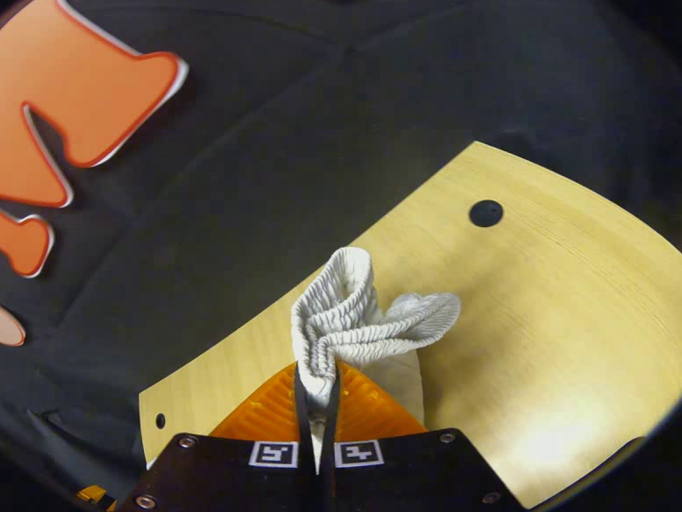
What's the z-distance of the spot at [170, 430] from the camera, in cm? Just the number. 42.3
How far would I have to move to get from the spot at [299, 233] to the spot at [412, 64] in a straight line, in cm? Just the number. 33.5
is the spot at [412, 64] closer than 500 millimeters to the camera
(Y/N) Y
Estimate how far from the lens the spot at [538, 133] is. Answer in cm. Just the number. 46.2
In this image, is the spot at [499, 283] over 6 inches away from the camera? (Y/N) Y
